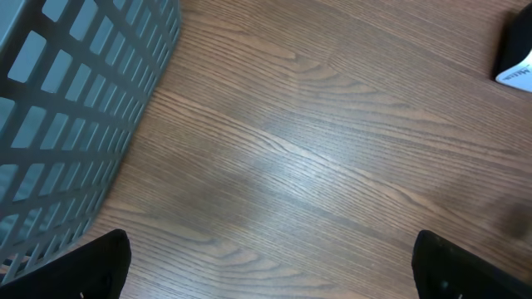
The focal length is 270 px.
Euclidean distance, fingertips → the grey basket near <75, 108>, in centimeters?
From the fingertips, the distance to the grey basket near <75, 108> comes to 18.1 cm.
